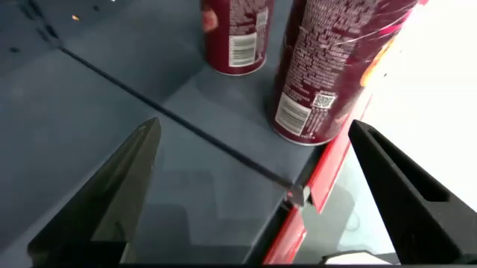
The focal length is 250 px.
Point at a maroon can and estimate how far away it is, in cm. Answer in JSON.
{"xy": [235, 18], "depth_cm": 19.8}
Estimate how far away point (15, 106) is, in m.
0.230
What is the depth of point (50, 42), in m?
0.266
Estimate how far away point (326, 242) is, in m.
1.041
